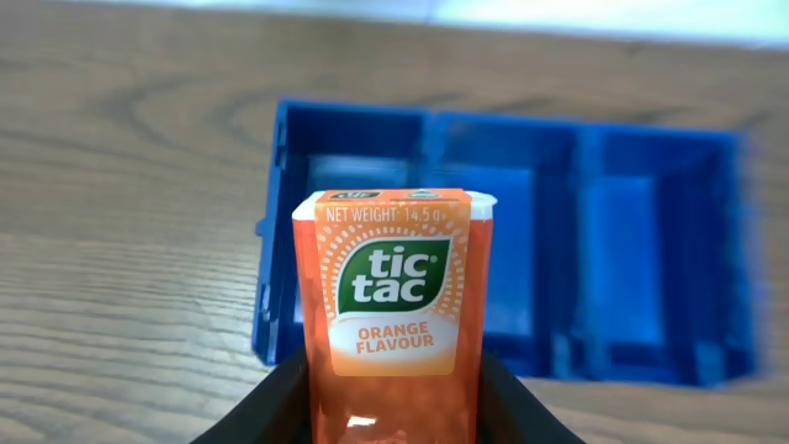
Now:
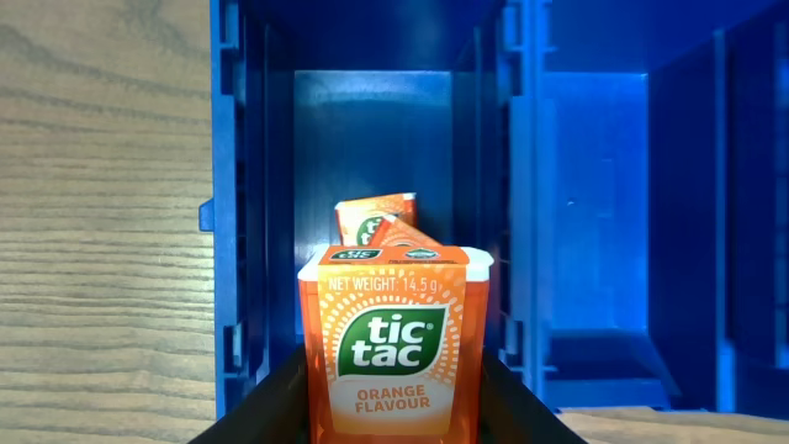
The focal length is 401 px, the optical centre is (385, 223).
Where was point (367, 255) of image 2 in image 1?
moved
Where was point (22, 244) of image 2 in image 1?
[122, 251]
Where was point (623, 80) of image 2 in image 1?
[513, 175]
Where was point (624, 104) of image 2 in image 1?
[514, 189]
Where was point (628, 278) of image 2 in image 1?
[516, 299]
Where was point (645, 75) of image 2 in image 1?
[527, 173]
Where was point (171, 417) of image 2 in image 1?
[202, 375]
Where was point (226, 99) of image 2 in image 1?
[277, 168]
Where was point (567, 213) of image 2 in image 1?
hidden
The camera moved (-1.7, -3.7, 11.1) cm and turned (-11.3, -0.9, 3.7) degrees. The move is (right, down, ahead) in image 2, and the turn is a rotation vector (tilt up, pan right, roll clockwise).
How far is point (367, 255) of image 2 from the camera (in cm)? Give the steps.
Same point in image 1: it moved, so can't triangulate
Depth ≈ 8.3 cm
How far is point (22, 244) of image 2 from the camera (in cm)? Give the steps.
Same point in image 1: (122, 251)
Lens distortion: small
With the camera's turn undone = (122, 251) rotated by (11.3, 0.9, -3.7) degrees = (130, 188)
Parallax in x = 130 − 22 = 108 px
Pixels from centre = 130 − 385 = -255 px
Depth = (focal length × move right − pixels from centre × move ahead) ÷ parallax = (401 × (-1.7) − (-255) × 11.1) ÷ 108 = (-681.7 − (-2830.5)) ÷ 108 = 2148.8 ÷ 108 = 19.9 cm
